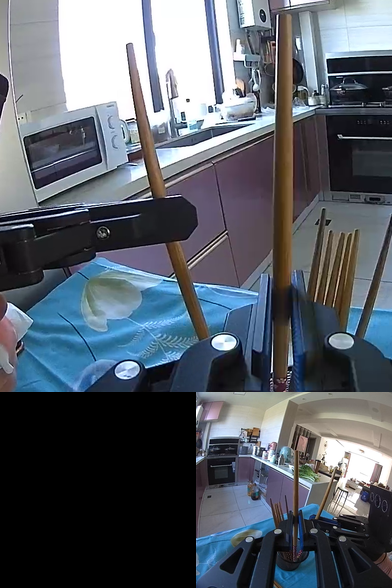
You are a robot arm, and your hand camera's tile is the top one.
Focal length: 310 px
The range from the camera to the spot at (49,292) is 0.60 meters.
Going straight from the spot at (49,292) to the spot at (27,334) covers 0.16 meters.
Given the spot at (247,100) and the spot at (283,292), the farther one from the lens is the spot at (247,100).
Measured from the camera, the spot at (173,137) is 1.70 meters away.
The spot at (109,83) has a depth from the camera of 1.60 meters.
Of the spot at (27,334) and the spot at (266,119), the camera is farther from the spot at (266,119).
